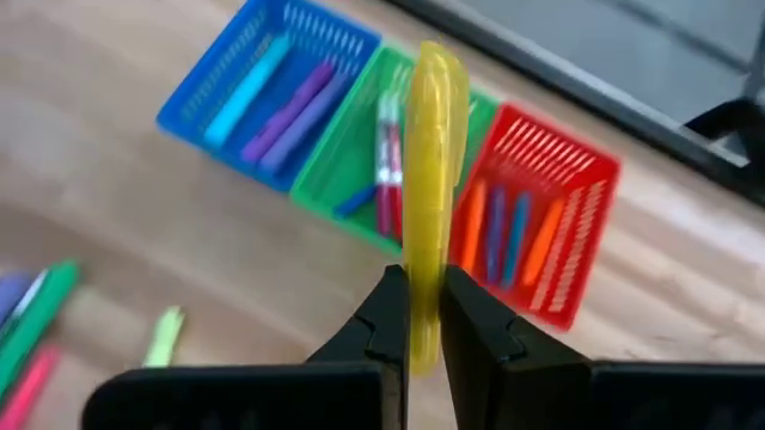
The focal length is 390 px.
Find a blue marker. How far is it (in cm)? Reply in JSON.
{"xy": [524, 198], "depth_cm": 35.6}
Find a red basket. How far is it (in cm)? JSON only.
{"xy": [534, 160], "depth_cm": 35.4}
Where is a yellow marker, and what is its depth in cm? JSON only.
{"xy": [436, 121], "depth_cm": 9.0}
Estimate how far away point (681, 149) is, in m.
0.385
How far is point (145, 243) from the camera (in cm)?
31.0
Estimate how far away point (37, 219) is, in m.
0.304
